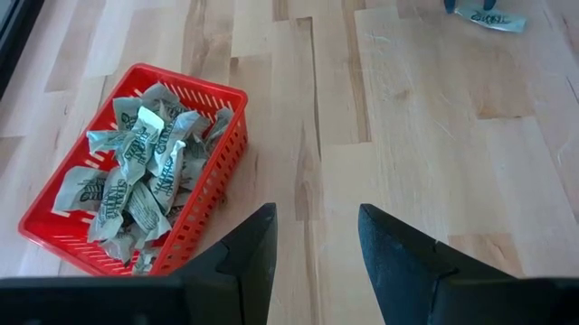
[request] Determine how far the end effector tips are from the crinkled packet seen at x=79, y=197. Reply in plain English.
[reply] Measured at the fingertips, my distance to the crinkled packet seen at x=79, y=197 is 192 mm.
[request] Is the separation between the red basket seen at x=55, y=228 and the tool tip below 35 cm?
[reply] yep
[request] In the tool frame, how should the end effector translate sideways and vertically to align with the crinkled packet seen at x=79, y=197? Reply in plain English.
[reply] To center the crinkled packet seen at x=79, y=197 on the tool axis, the gripper moves 165 mm left and 38 mm down.
